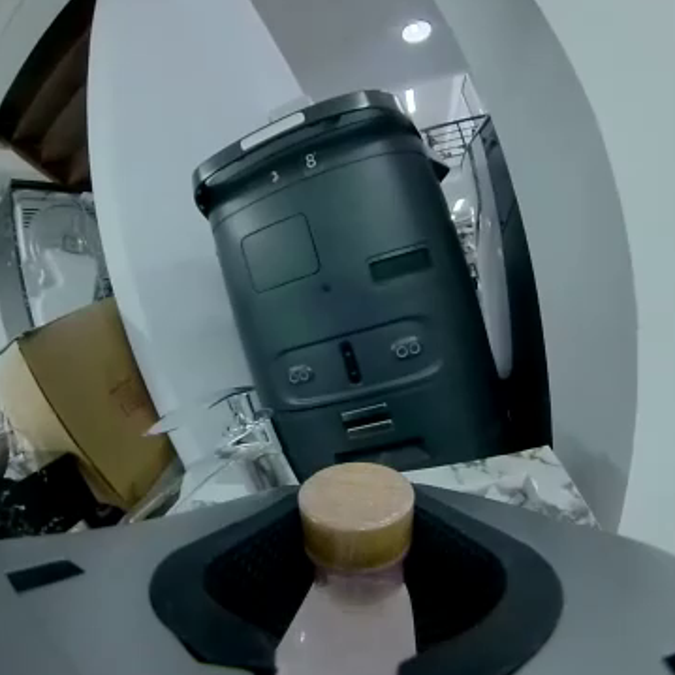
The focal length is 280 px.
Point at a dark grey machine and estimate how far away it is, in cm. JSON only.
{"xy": [345, 303], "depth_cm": 54.8}
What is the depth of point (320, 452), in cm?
63.2
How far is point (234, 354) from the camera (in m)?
0.82
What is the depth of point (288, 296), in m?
0.56
